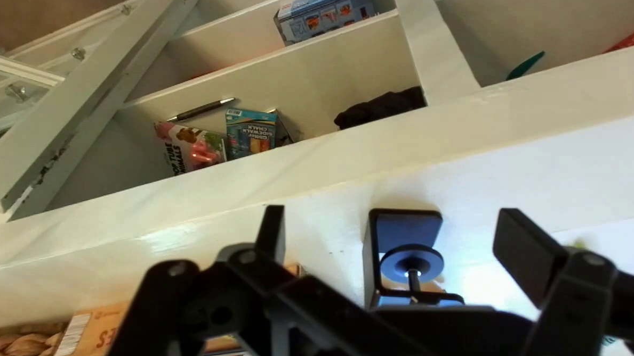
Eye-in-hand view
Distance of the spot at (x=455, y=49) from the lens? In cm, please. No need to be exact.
39 centimeters
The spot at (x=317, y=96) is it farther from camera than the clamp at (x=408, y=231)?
Yep
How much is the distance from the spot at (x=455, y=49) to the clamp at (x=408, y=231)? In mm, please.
210 millimeters
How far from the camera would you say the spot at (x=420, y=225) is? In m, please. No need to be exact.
0.28 meters
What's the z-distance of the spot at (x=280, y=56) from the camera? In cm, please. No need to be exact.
60 centimeters
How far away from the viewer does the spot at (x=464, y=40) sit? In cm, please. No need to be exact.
59 centimeters
